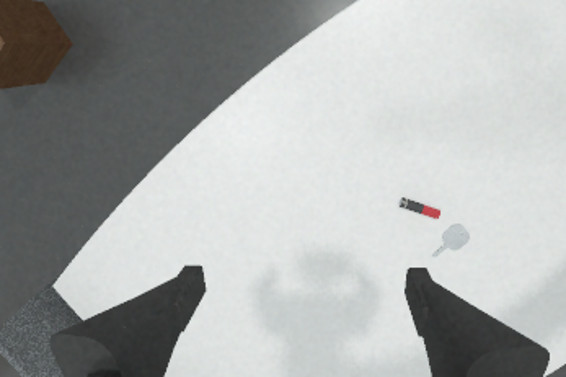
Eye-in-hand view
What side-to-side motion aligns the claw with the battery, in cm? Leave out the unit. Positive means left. -10.1
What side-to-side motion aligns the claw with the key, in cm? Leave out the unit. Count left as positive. -14.5
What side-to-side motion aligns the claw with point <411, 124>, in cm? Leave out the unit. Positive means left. -9.0
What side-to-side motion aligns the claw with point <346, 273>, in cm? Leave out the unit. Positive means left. -2.7
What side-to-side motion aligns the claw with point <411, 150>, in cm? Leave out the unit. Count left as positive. -9.1
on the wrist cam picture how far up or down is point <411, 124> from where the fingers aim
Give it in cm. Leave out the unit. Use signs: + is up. 3.5
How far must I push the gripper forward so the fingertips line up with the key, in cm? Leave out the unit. 24.4
